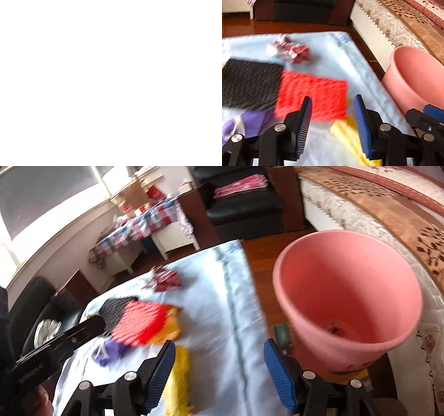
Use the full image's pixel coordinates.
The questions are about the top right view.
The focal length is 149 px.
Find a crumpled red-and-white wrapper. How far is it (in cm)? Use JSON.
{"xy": [288, 48], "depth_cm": 28.5}
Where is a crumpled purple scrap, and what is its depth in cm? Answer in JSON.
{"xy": [243, 125], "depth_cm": 15.2}
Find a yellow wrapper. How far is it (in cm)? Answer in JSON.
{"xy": [353, 141], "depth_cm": 18.4}
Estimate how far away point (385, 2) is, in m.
0.926
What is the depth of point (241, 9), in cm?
118.2
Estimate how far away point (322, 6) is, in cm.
128.2
